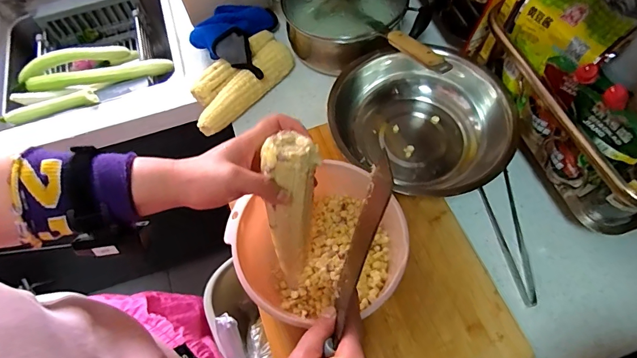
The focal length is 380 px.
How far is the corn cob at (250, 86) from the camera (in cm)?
64.4
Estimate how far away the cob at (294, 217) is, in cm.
42.2
